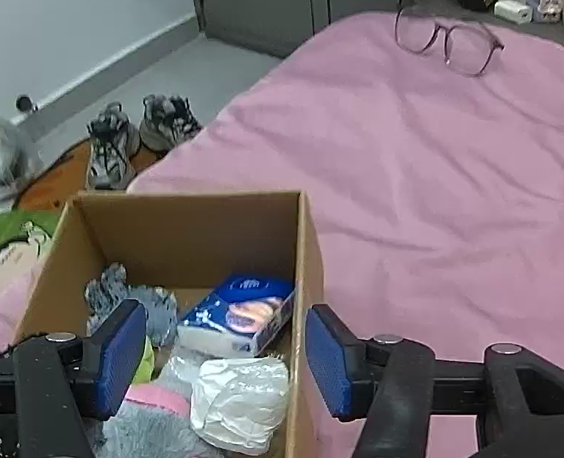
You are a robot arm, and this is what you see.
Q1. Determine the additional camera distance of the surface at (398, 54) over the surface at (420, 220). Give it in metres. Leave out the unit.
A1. 0.160

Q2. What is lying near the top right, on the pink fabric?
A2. A pair of glasses

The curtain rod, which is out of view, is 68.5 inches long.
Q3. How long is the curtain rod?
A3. The curtain rod is 68.5 inches long.

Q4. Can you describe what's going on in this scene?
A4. A two-fingered gripper with blue pads is positioned around an open cardboard box holding a blue and white packet, a crumpled white item and some fuzzy grey things. The box is beside a wide stretch of pink fabric with a pair of glasses on it. A pair of sneakers sits on the floor in the background.

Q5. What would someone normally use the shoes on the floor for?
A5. Wearing on the feet for walking

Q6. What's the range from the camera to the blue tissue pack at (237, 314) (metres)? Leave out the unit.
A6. 0.322

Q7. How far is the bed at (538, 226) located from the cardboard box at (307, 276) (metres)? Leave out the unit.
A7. 0.217

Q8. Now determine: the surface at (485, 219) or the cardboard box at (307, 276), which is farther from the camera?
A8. surface at (485, 219)

